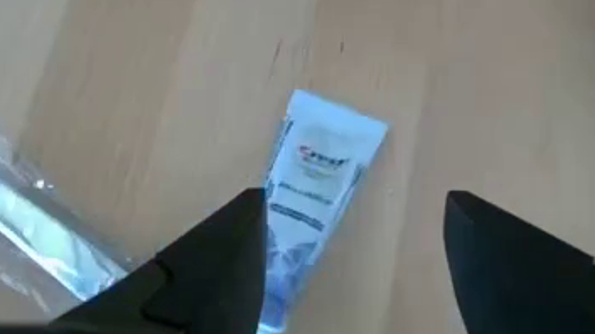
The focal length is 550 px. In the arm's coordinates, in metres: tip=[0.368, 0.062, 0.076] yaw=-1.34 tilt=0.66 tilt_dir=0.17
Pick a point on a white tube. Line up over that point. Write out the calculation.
White tube: at (314, 184)
Spot straight below the gripper: (331, 242)
Gap right in the picture: about -0.006 m
Gap up in the picture: about 0.019 m
Picture right, in the arm's axes = (cos(yaw), sin(yaw)) = (cos(-1.34), sin(-1.34)) = (0.229, -0.973)
Picture up, in the arm's axes = (-sin(yaw), cos(yaw)) = (0.973, 0.229)
Move = gap right * picture right + gap up * picture up = -0.006 * (0.229, -0.973) + 0.019 * (0.973, 0.229) = (0.017, 0.010) m
Target = tip + move = (0.368, 0.062) + (0.017, 0.010) = (0.385, 0.072) m
Distance to move = sqrt(0.017^2 + 0.010^2) = 0.01972 m
Lined up before the move (within 0.02 m)? 0.01972 < 0.02, so yes
